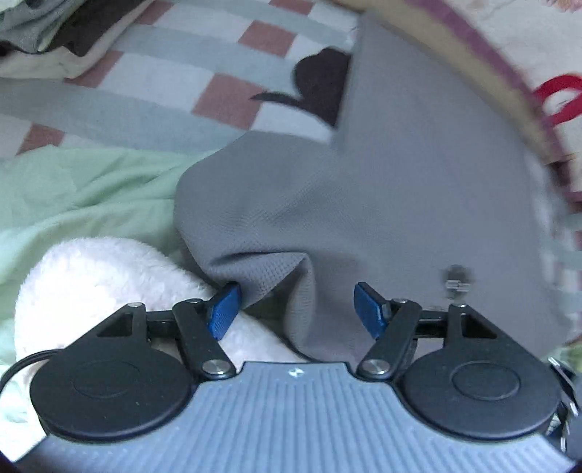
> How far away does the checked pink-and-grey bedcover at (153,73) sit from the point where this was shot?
roughly 25.6 centimetres
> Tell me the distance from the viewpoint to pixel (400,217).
roughly 28.7 centimetres
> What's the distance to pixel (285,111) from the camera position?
roughly 29.1 centimetres
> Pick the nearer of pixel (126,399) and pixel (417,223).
pixel (126,399)
